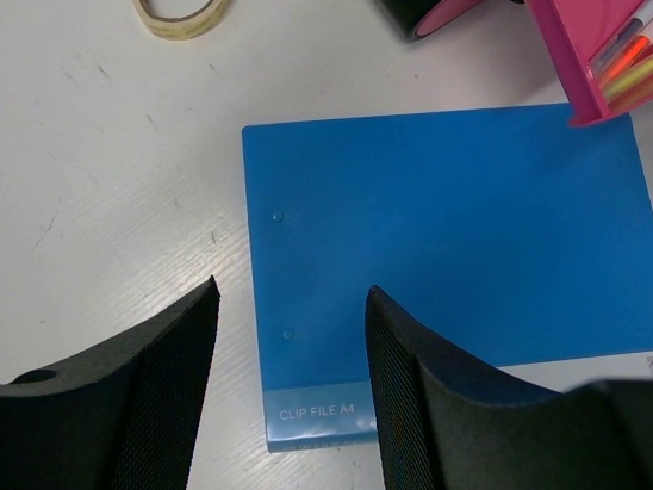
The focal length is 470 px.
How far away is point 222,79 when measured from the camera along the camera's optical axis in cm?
36.2

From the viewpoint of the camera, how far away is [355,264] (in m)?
0.351

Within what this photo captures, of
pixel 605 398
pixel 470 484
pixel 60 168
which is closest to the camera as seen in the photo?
pixel 605 398

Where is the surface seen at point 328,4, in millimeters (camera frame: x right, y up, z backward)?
(1, 195, -373)

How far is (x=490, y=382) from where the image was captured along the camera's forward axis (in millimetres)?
77

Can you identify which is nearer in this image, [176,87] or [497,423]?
[497,423]

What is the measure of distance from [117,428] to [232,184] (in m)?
0.294

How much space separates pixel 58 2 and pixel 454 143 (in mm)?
333

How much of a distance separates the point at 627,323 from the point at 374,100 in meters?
0.255

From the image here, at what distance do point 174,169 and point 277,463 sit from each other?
23.3 centimetres

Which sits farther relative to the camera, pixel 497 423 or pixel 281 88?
pixel 281 88

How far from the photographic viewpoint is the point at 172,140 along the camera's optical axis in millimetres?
355

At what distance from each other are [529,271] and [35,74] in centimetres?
41.2

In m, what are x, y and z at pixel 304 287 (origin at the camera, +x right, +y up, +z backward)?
(-0.017, -0.032, -0.346)

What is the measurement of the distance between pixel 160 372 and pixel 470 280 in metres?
0.296

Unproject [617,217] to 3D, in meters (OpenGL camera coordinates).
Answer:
(0.227, 0.022, -0.369)

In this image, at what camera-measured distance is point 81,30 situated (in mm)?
356

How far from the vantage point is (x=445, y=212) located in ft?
1.183

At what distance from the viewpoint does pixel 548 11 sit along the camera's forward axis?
0.250m

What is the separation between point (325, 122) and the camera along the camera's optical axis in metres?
0.362

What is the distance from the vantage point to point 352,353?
0.342 meters

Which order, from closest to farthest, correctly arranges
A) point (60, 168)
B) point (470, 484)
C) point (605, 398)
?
point (605, 398)
point (470, 484)
point (60, 168)

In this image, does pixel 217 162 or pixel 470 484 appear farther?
pixel 217 162
